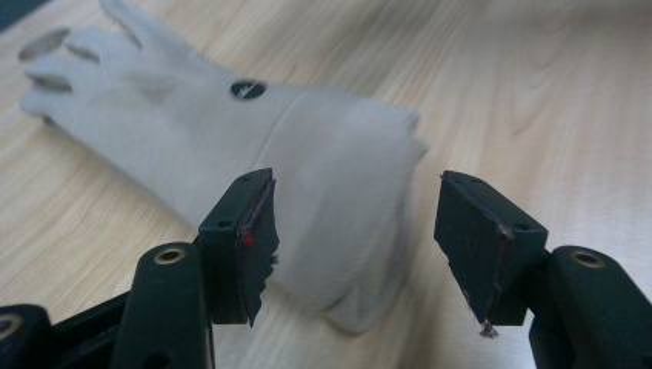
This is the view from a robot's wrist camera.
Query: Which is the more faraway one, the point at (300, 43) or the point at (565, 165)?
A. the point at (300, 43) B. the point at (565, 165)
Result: A. the point at (300, 43)
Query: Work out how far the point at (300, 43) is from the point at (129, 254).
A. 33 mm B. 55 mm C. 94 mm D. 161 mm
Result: D. 161 mm
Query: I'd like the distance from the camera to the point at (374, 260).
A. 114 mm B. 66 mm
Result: A. 114 mm
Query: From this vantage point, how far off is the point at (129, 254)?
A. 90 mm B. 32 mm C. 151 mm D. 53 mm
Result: C. 151 mm
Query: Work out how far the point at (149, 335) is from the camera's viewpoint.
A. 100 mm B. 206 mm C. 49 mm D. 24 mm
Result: C. 49 mm
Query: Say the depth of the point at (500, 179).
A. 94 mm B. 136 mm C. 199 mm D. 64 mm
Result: B. 136 mm
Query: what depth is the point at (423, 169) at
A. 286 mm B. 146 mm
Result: B. 146 mm
